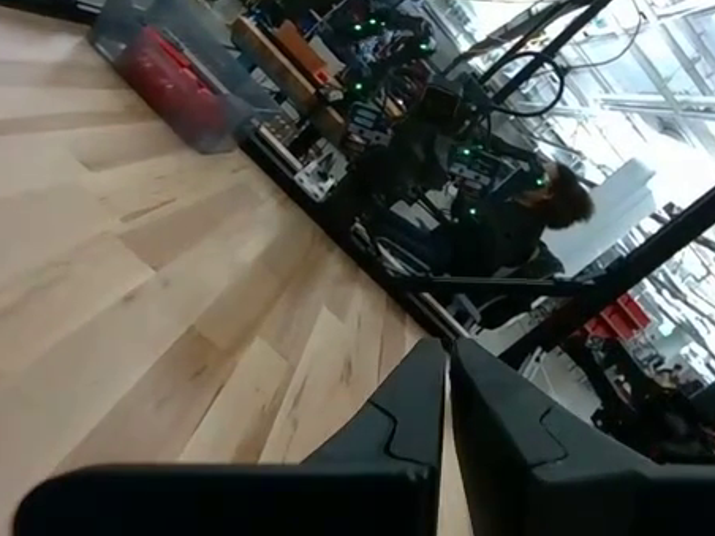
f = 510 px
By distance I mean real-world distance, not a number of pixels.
distance point (x=309, y=302) to point (x=226, y=124):
22.7 centimetres
foreground pick, point (x=309, y=302) vs point (x=35, y=231):
point (x=35, y=231)
viewer distance to point (x=223, y=366):
37.3 centimetres
nearer the camera, point (x=83, y=119) or point (x=226, y=124):
point (x=83, y=119)
estimated depth of point (x=157, y=84):
58.7 centimetres
